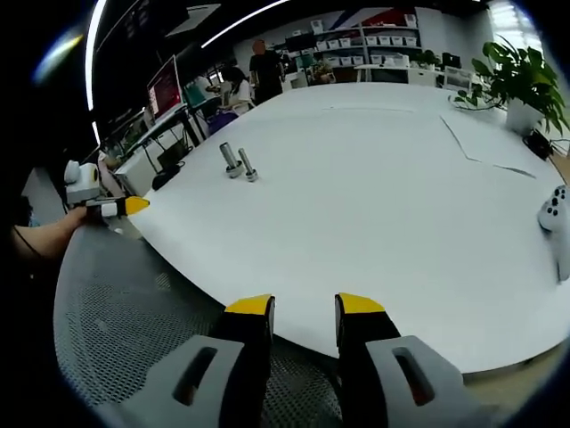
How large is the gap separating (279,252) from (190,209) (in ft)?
0.734

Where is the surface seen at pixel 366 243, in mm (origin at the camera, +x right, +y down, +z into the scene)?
(71, 32, 180)

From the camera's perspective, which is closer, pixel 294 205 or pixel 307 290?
pixel 307 290

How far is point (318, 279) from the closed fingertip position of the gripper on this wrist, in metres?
0.042

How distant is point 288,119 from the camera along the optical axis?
1.776 feet

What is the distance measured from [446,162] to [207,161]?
55.2 cm

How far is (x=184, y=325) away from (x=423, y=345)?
0.224m

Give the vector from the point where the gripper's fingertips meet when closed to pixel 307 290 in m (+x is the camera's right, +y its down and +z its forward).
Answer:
(-0.001, 0.016, 0.035)

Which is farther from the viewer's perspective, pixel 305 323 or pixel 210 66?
pixel 210 66

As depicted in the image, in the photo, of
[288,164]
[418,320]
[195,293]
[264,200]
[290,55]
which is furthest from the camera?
[290,55]

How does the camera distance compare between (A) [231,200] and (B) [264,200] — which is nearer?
(B) [264,200]

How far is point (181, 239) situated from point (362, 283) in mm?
272

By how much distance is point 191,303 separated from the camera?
0.182m

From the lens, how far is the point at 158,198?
42.0 cm

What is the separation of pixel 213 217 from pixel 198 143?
0.795 meters

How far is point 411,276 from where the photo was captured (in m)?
0.141

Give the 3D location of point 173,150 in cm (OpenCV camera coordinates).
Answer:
(-139.5, -70.3, 172.1)

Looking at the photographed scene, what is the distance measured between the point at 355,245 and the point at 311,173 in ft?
0.490

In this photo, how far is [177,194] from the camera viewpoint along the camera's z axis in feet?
1.272

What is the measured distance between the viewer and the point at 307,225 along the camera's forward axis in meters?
0.218

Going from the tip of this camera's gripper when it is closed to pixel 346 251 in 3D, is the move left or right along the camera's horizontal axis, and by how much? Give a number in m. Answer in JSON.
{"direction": "right", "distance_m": 0.038}

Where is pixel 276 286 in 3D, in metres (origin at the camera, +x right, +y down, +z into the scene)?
(-0.019, 0.072, 0.173)

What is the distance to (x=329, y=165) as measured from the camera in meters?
0.294

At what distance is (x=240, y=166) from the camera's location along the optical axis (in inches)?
13.42

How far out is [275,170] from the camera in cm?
32.5

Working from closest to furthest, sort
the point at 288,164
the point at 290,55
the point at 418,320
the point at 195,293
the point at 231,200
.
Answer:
the point at 418,320 < the point at 195,293 < the point at 231,200 < the point at 288,164 < the point at 290,55

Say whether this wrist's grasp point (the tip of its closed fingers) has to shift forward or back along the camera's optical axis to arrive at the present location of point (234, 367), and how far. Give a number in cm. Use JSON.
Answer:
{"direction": "back", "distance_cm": 8.3}
